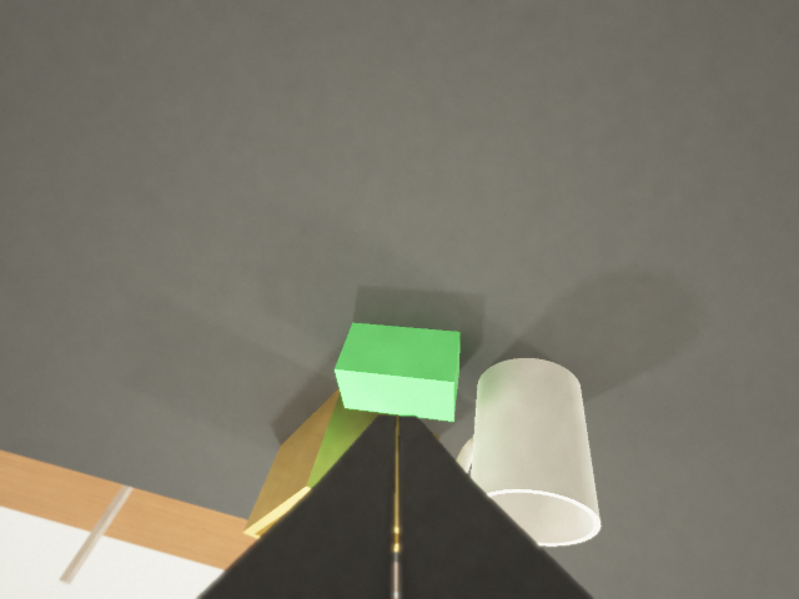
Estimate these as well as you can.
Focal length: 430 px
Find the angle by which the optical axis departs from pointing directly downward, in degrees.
43
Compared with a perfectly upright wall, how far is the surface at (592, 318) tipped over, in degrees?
90
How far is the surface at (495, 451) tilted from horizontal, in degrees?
90
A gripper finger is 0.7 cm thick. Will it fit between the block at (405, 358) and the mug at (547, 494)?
yep
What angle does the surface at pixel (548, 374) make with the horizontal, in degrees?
90
